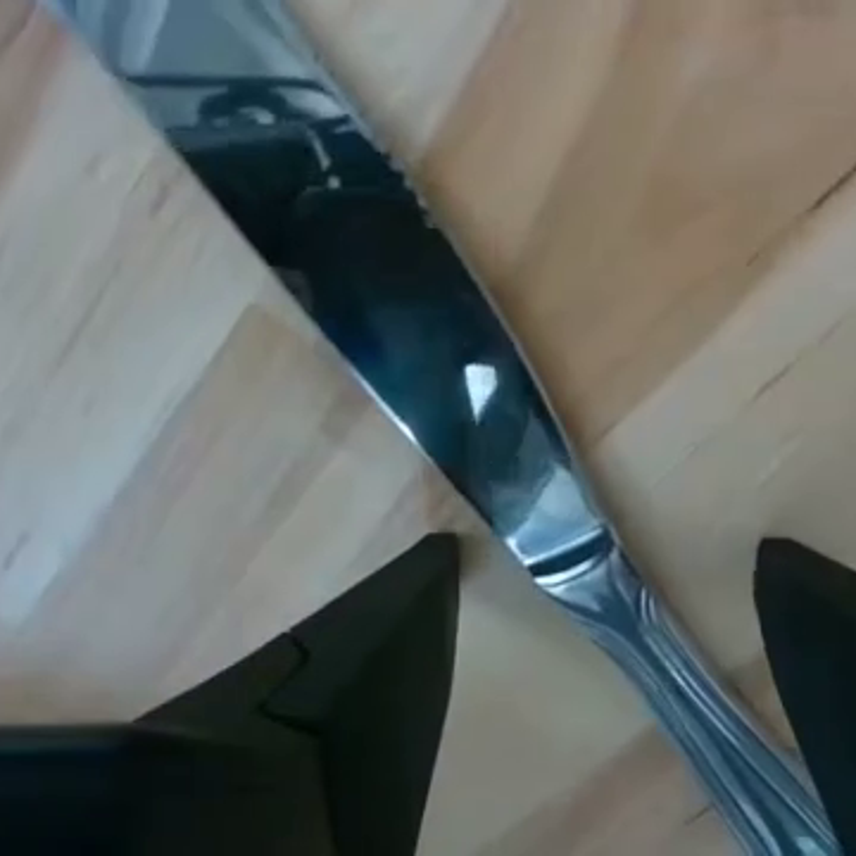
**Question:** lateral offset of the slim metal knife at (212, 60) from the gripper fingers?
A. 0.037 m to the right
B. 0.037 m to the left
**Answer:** B

